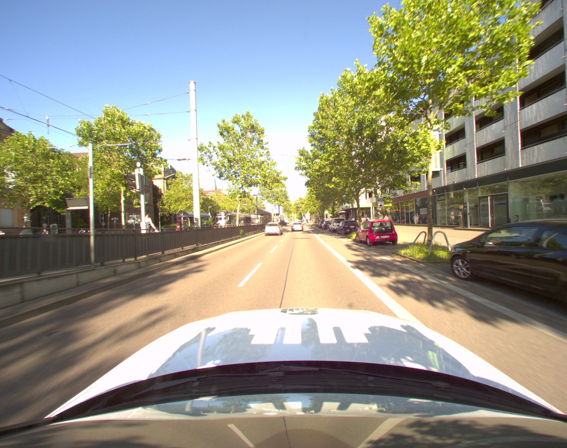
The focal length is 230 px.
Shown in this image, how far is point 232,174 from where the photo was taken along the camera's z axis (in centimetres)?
2252

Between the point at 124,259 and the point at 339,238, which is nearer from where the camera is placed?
the point at 124,259

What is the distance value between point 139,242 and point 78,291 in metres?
2.66

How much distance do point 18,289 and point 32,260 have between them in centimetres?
57

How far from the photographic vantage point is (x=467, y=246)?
5.15 meters

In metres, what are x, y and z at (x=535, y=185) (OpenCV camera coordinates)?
(16.37, -2.46, 13.96)

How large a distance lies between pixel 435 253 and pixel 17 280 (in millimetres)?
10554

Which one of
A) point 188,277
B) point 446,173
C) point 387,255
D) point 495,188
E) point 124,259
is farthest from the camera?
point 446,173

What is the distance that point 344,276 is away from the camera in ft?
20.2

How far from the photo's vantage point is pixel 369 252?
10.2 meters

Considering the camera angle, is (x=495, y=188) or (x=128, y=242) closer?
(x=128, y=242)

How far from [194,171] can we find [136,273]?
689 cm

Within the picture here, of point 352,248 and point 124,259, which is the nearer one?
point 124,259

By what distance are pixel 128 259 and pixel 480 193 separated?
2203 centimetres

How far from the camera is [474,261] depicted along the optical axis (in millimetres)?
4955

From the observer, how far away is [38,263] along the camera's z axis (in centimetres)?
484

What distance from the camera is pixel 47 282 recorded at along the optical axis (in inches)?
190

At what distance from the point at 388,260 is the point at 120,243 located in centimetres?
858

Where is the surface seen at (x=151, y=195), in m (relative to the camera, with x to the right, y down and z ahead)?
(-33.84, -7.21, 61.25)

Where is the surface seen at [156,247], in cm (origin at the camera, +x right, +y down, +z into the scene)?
(-449, 82, 849)

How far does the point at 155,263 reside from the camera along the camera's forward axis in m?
8.14

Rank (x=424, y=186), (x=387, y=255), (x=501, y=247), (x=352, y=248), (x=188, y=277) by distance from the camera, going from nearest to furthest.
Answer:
(x=501, y=247) < (x=188, y=277) < (x=387, y=255) < (x=352, y=248) < (x=424, y=186)

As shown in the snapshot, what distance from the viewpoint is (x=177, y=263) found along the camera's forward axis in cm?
854
